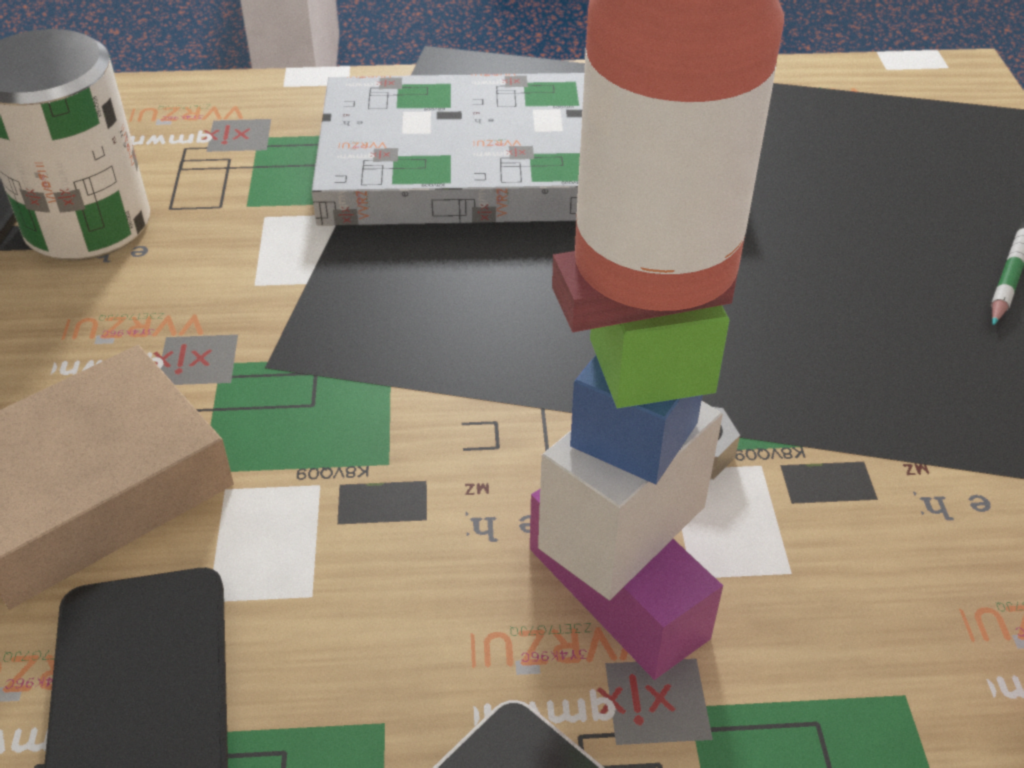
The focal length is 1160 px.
Is the block at 620,507 more than 30 in from where the picture was taken? (Y/N)
Answer: N
Is point 422,186 more than 20 in from where the picture was taken? (Y/N)
Answer: Y
Is the can at 67,147 more than 50 in from where the picture was taken? (Y/N)
Answer: N
Is point 405,185 more than 60 in from where the picture was taken? (Y/N)
Answer: N
Is point 245,749 more than 33 in from where the picture was taken? (Y/N)
Answer: N
Is point 149,392 more than 34 in from where the picture was taken? (Y/N)
Answer: N
